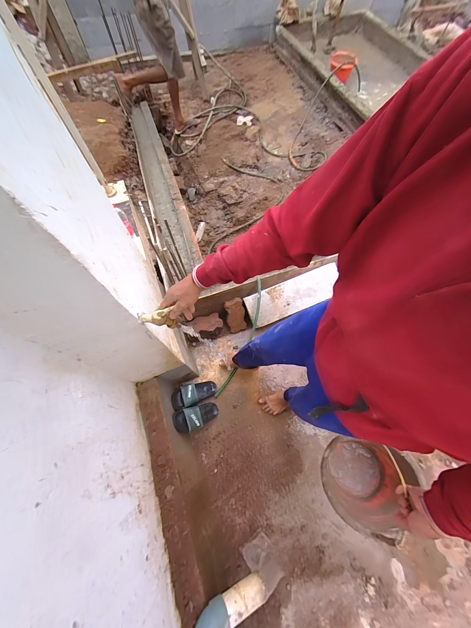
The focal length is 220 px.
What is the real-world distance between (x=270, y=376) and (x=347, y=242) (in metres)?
1.104

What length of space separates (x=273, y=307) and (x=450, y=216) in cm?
119.3

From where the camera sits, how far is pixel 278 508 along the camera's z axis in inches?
40.81

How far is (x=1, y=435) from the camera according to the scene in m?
0.383

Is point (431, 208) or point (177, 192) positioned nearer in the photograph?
point (431, 208)

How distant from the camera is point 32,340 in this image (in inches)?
19.95

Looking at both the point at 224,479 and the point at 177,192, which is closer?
the point at 224,479

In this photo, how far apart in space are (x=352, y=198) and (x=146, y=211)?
6.452ft

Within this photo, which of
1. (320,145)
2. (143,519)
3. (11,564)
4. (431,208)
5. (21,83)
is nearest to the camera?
(431,208)

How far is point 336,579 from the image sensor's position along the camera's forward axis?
2.996ft

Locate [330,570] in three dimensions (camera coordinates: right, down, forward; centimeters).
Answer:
(39.6, 106.6, 92.8)

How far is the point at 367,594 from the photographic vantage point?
91.1cm

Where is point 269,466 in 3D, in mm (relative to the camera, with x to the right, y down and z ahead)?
(169, 750, 1102)

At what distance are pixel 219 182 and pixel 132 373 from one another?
1.804m

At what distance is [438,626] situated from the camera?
2.872 ft

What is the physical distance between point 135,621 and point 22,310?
0.765 metres

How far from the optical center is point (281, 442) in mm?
1167

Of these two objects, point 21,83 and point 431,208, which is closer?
point 431,208

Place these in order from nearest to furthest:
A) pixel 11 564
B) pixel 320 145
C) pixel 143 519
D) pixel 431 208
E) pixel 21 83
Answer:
1. pixel 431 208
2. pixel 11 564
3. pixel 21 83
4. pixel 143 519
5. pixel 320 145

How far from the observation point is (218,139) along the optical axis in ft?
6.940

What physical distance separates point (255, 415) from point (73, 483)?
885 millimetres

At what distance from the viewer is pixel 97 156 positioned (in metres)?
1.702

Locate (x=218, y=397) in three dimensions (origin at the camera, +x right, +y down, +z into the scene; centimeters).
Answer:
(-9.7, 46.8, 125.8)
